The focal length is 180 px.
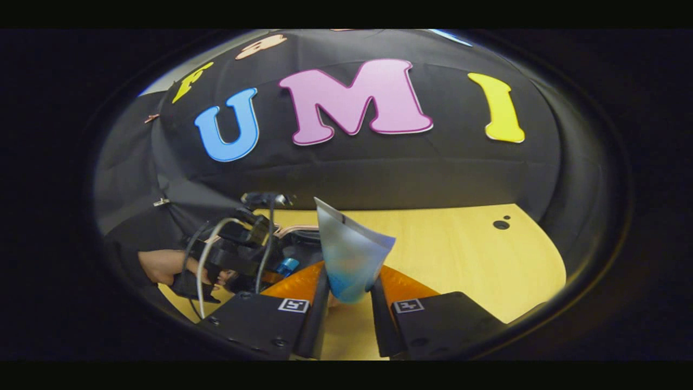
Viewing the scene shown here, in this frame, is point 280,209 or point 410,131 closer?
point 410,131

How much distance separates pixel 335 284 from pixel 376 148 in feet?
1.298

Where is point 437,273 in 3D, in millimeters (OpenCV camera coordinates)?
(188, 174, 294)

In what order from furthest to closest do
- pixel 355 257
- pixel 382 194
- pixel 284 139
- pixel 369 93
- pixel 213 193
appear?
pixel 213 193, pixel 382 194, pixel 284 139, pixel 369 93, pixel 355 257

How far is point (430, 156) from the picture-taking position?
16.10 inches

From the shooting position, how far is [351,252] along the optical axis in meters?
0.094

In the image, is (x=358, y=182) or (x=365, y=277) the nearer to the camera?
(x=365, y=277)

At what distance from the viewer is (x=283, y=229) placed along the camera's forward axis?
1.512ft

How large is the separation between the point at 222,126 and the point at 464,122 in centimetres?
76.4

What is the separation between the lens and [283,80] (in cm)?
36.0

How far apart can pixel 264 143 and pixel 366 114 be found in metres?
0.323

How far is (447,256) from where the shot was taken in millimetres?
329

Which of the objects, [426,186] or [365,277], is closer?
[365,277]

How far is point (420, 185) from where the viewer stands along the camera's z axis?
0.472 m

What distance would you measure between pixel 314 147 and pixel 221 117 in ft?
1.299

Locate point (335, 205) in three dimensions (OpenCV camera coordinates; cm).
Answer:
(-3.9, 2.4, 59.3)

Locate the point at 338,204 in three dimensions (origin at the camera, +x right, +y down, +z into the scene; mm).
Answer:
(-29, 19, 585)

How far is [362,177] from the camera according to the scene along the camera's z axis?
19.47 inches

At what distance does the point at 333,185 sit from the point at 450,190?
1.201 feet

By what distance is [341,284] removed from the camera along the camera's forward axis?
10.6 cm

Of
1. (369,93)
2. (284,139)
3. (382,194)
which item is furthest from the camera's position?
(382,194)

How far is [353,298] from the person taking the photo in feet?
0.367

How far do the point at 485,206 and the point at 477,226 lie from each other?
0.146 m
